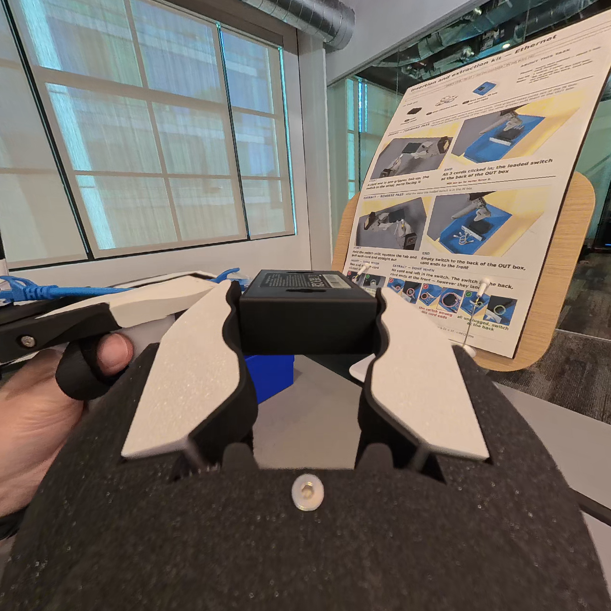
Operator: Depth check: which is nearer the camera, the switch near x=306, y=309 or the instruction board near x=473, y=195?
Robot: the switch
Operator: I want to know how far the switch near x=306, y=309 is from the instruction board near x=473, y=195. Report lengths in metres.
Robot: about 0.357 m
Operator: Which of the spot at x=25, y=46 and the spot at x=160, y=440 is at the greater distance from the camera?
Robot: the spot at x=25, y=46
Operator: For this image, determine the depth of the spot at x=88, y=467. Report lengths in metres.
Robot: about 0.055 m
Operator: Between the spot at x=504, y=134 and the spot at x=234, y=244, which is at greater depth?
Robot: the spot at x=234, y=244
